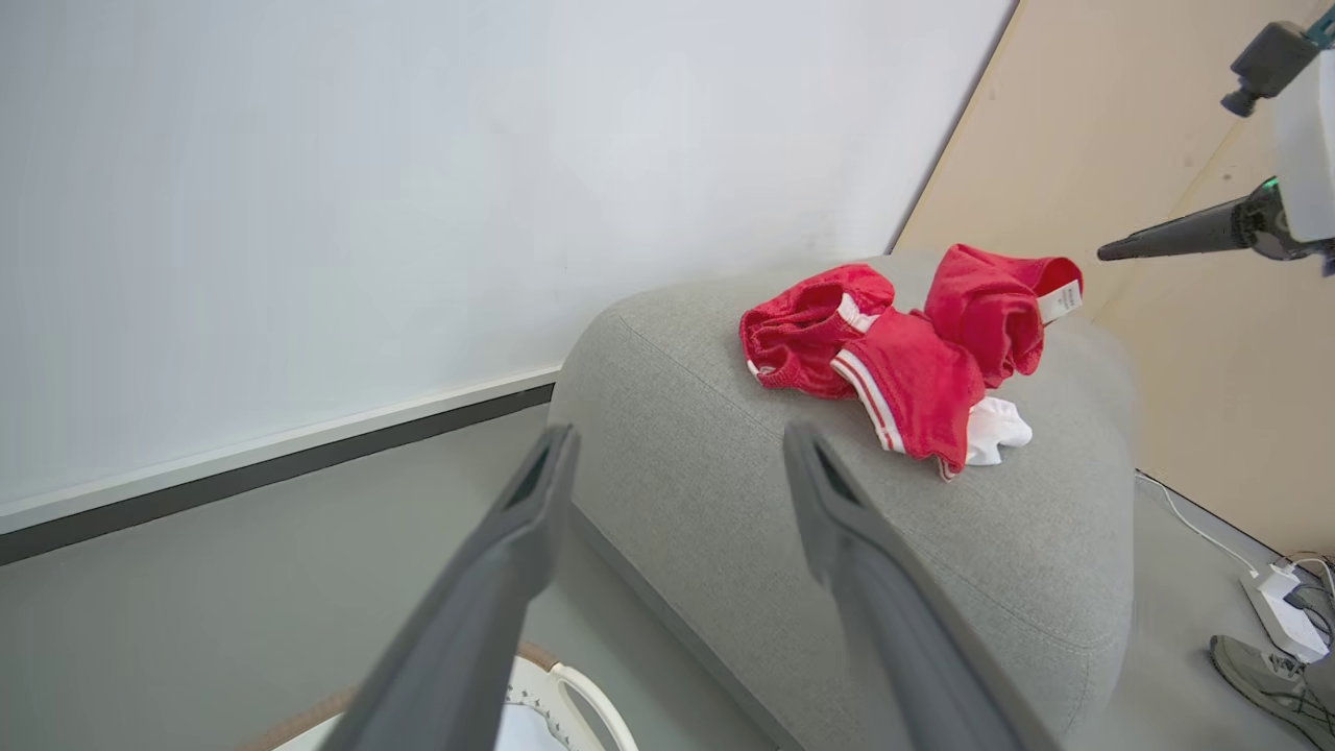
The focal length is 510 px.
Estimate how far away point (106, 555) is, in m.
0.48
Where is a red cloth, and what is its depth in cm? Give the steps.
Pixel: (989, 285)
Edges: (938, 269), (1043, 332)
Size in pixels = √((1043 - 938)² + (332 - 269)²) = 122 px
True size ≈ 9.9 cm
Distance = focal length · true size / size in pixels = 510 · 9.9 / 122 = 41.4 cm
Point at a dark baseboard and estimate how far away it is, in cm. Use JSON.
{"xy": [252, 476], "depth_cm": 58.9}
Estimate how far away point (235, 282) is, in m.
0.48
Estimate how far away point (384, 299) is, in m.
0.59
